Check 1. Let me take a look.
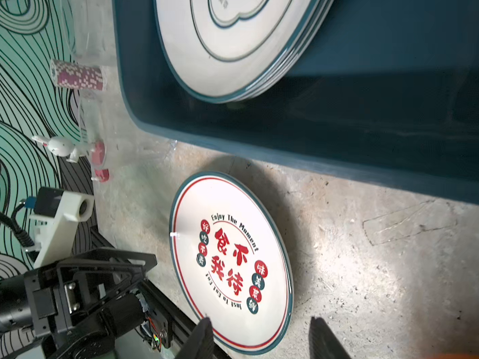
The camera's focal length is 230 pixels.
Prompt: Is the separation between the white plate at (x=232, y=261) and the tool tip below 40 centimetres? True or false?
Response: true

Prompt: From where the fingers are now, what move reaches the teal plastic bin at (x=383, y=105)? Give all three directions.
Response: 8.3 centimetres right, 7.2 centimetres up and 9.8 centimetres forward in the gripper frame.

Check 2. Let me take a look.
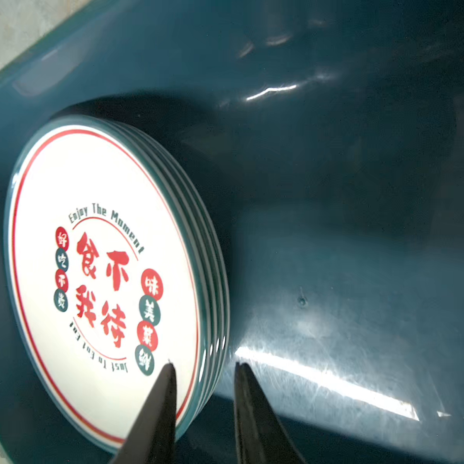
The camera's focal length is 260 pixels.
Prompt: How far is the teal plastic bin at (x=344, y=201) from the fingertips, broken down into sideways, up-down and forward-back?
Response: 6.7 centimetres right, 4.3 centimetres up and 5.2 centimetres forward in the hand's frame.

